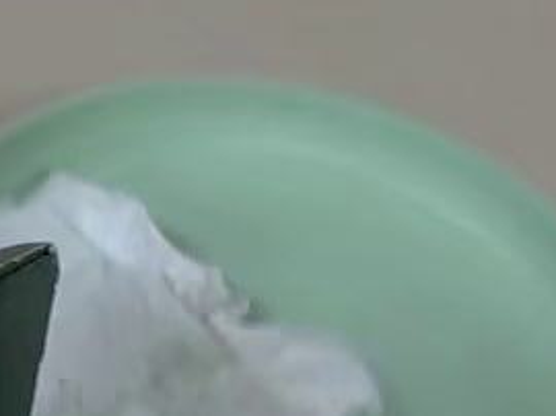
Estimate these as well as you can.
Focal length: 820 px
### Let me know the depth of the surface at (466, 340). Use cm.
22.3

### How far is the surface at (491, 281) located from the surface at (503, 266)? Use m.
0.007

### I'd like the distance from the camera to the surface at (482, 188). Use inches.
10.0

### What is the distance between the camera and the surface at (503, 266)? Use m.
0.239

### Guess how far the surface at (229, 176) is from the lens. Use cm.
23.7

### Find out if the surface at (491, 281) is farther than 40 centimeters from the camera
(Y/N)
N

